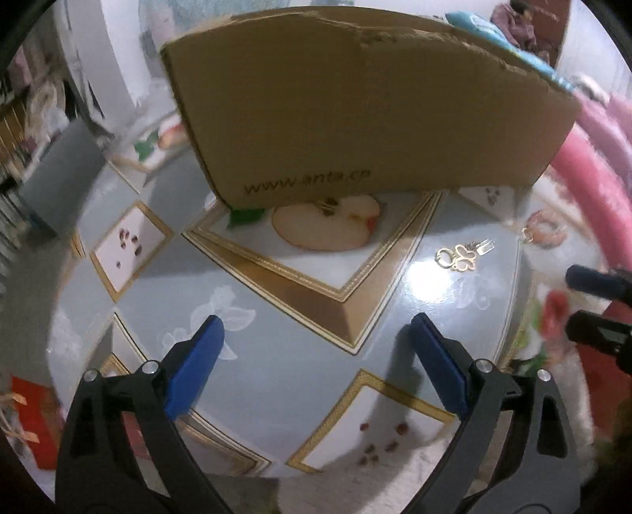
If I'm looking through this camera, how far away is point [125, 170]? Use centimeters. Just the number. 19.0
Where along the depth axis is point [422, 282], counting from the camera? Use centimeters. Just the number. 12.9
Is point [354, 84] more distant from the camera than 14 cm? nope
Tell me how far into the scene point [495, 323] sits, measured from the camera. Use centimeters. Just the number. 11.3
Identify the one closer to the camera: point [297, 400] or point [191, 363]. point [191, 363]
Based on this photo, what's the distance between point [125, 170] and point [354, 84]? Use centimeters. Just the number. 24.7
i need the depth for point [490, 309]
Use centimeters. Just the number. 11.8
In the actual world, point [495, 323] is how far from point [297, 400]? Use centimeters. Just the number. 12.2
